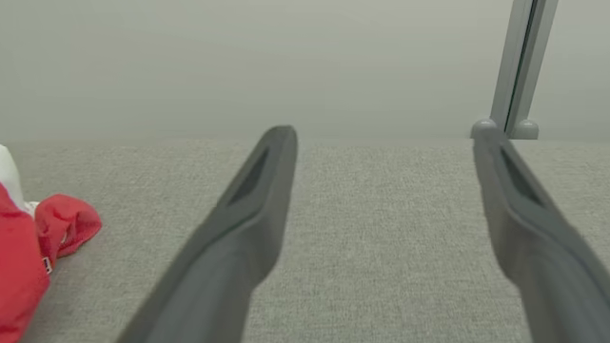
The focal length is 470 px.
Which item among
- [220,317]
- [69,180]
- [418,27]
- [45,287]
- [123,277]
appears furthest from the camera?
[418,27]

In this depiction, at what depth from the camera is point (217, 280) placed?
7.4 centimetres

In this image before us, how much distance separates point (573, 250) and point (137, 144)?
409 mm

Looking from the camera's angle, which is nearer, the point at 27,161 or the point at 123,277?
the point at 123,277

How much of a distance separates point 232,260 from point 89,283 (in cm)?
23.4

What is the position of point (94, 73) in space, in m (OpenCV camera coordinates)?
(-0.294, -0.141, 0.713)

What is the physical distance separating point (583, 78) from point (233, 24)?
52.9cm

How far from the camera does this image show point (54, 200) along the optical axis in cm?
31.7

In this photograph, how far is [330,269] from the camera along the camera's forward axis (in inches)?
10.99

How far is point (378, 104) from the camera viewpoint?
0.699 meters

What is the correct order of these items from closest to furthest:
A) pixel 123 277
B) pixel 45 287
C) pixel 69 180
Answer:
1. pixel 45 287
2. pixel 123 277
3. pixel 69 180

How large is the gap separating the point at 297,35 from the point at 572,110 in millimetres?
449

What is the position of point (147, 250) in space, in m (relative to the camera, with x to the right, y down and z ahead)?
(-0.090, 0.045, 0.304)

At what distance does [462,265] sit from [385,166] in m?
0.123

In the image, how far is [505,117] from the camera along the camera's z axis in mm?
694

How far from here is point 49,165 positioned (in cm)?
40.8

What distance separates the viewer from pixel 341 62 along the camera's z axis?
66.6cm

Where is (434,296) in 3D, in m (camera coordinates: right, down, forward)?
(0.070, 0.069, 0.255)

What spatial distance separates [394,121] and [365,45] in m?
0.132

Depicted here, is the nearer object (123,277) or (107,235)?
(123,277)

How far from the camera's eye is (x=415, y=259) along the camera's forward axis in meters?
0.280

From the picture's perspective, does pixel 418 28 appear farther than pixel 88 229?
Yes

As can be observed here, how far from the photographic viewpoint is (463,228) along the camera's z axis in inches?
11.86
